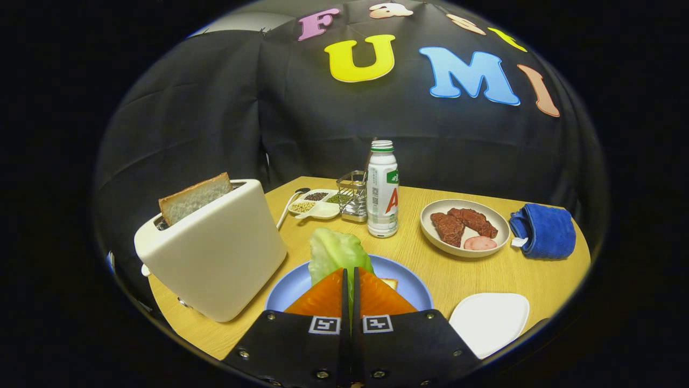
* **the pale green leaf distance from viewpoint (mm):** 156
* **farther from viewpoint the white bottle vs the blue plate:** white bottle
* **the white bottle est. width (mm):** 57
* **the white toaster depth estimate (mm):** 151
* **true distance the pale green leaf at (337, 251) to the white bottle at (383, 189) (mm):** 179
